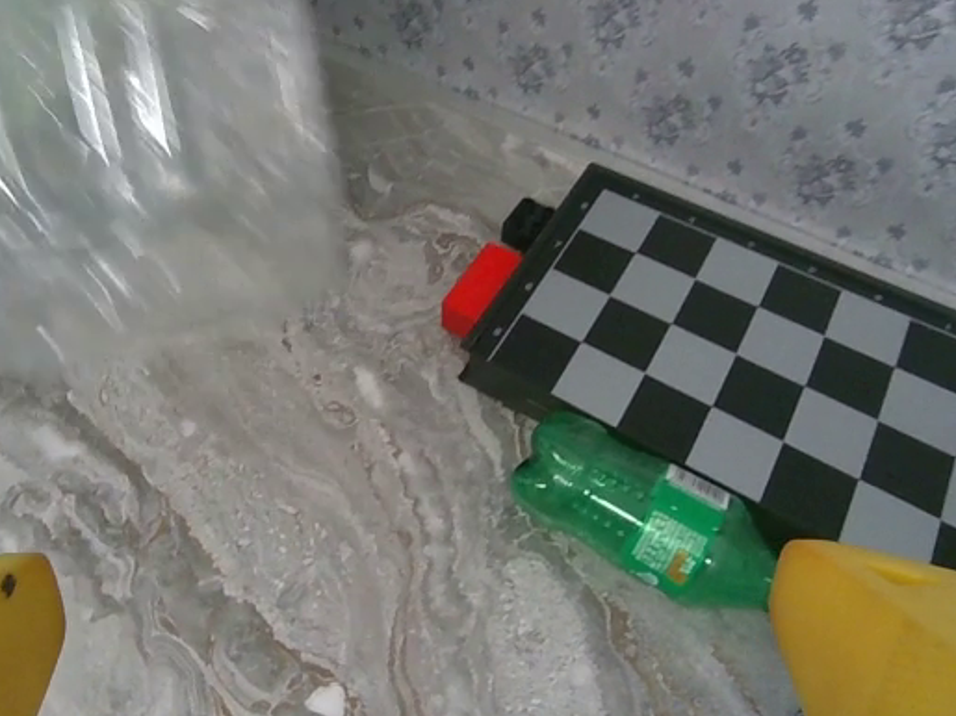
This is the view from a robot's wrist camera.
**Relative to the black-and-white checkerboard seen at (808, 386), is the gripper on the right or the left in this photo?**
left

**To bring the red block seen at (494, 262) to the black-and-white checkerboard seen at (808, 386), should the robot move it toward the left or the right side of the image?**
right

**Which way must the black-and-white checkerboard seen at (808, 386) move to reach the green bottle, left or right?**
left

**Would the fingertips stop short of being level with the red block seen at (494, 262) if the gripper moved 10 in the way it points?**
yes

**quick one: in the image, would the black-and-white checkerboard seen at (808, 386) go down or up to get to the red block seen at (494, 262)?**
up

